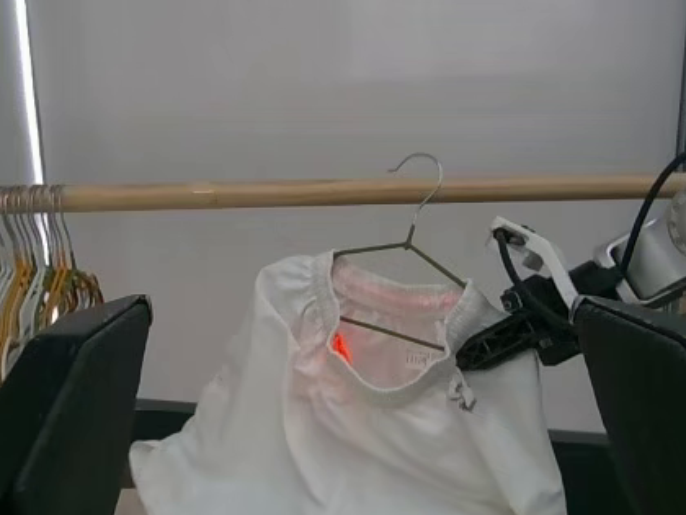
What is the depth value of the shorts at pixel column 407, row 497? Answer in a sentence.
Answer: I'd say 55.8 cm.
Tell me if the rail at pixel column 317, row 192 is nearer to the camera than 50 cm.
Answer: No.
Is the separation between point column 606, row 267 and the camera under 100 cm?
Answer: Yes.
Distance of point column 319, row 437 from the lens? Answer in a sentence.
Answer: The camera is 59.0 cm from point column 319, row 437.
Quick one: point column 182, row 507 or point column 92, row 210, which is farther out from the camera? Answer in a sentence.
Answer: Point column 92, row 210 is further.
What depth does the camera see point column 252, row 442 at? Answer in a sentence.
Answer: I'd estimate 60.7 cm.
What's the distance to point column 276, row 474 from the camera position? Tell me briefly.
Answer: 59.5 cm.
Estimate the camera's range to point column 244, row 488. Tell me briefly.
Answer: Depth: 60.0 cm.
